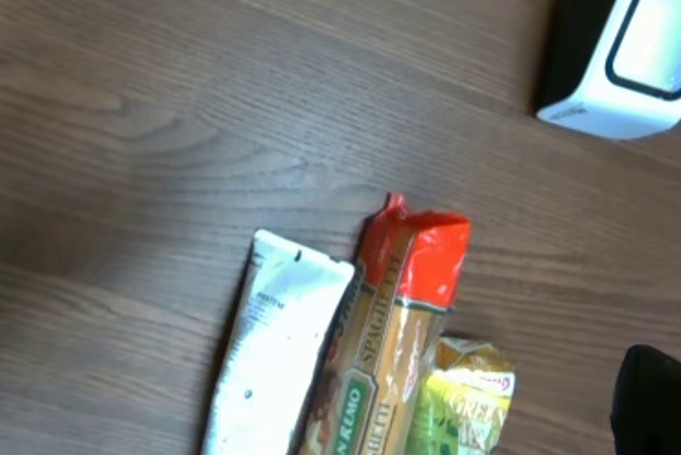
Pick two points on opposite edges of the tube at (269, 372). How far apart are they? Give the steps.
Actual size ≈ 5.6 cm
Opposite edges: (226, 362), (309, 383)
Apparent size = √((309 − 226)² + (383 − 362)²) = 86 px
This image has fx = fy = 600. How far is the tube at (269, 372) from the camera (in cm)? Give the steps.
Distance = focal length × actual size ÷ apparent size = 600 × 5.6 ÷ 86 = 39.1 cm
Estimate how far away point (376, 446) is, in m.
0.366
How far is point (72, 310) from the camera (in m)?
0.383
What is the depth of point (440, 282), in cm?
38.2
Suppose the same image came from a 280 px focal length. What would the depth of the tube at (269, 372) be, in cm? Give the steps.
Distance = focal length × actual size ÷ apparent size = 280 × 5.6 ÷ 86 = 18.2 cm
